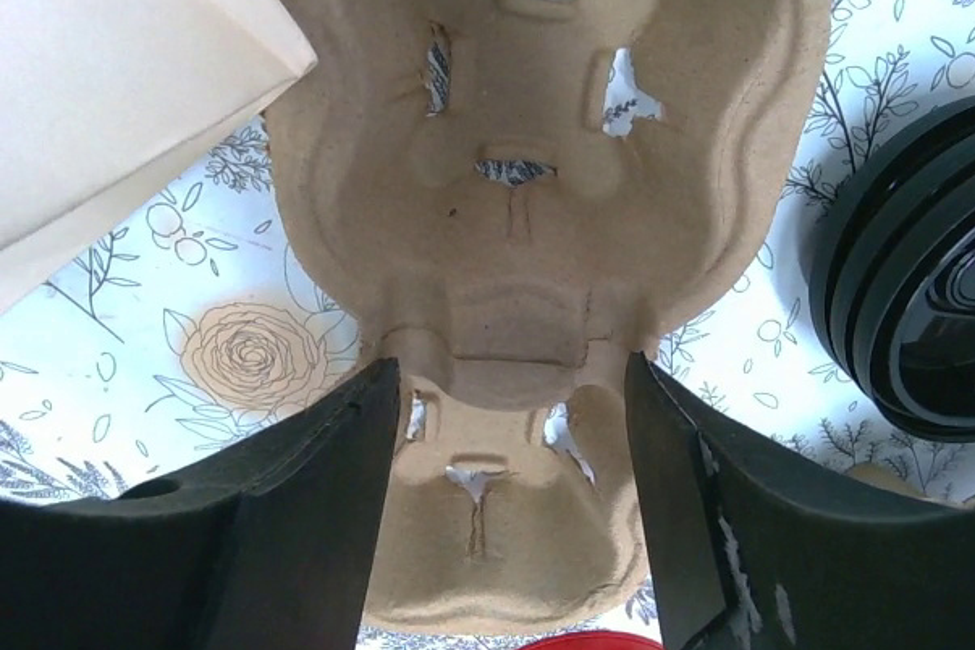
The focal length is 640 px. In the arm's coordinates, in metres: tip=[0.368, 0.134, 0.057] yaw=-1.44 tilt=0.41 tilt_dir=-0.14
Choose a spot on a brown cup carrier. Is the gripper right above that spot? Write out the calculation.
Brown cup carrier: at (511, 295)
Going straight down, the gripper lands at: (512, 371)
Error right in the image ≈ -0.001 m
Error up in the image ≈ 0.018 m
Image right, in the arm's axes = (cos(yaw), sin(yaw)) = (cos(-1.44), sin(-1.44)) = (0.130, -0.991)
Image up, in the arm's axes = (-sin(yaw), cos(yaw)) = (0.991, 0.130)
Move = error right × image right + error up × image up = -0.001 × (0.130, -0.991) + 0.018 × (0.991, 0.130) = (0.018, 0.003) m
New position = tip + move = (0.368, 0.134) + (0.018, 0.003) = (0.386, 0.137) m
Length of the move = √(0.018² + 0.003²) = 0.018 m
Lined up (within 0.02 m)? 0.018 < 0.02, so yes
